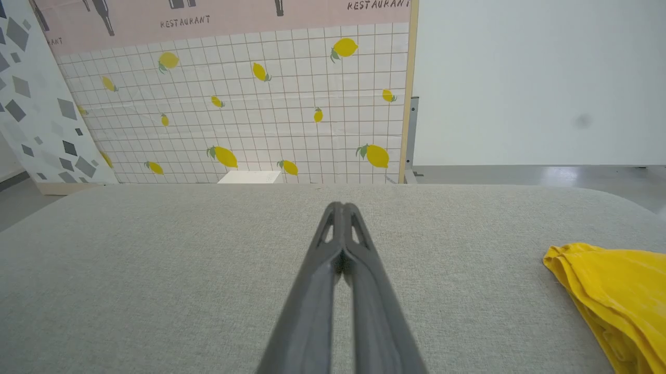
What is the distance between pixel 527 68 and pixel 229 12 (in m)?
1.013

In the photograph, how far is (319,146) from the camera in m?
0.946

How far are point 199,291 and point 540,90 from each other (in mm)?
1194

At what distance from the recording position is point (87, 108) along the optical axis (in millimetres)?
985

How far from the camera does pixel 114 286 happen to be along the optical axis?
0.271 metres

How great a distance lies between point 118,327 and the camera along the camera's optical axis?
0.229 meters

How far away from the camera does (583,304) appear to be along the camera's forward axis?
0.217 metres

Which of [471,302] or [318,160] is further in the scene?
[318,160]

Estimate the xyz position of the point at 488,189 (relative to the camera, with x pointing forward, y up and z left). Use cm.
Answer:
(41.8, -0.5, -25.3)

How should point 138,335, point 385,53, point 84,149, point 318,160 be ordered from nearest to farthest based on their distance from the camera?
1. point 138,335
2. point 385,53
3. point 318,160
4. point 84,149

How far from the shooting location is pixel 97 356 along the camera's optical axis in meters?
0.208

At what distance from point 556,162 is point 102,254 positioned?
4.683 ft

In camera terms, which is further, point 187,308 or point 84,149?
point 84,149

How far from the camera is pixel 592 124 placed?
3.105 ft

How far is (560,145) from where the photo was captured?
3.289 ft

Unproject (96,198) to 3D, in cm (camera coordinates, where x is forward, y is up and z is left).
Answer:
(47.7, -2.3, 45.5)

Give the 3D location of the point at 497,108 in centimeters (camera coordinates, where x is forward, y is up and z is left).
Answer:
(96.3, 29.6, -62.1)

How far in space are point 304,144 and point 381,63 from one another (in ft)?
1.236

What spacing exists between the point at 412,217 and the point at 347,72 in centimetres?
61.6

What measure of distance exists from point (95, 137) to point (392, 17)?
4.112 ft

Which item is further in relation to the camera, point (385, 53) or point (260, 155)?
point (260, 155)

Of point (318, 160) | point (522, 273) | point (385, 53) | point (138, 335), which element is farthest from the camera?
point (318, 160)

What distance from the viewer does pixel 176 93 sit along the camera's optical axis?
908 mm
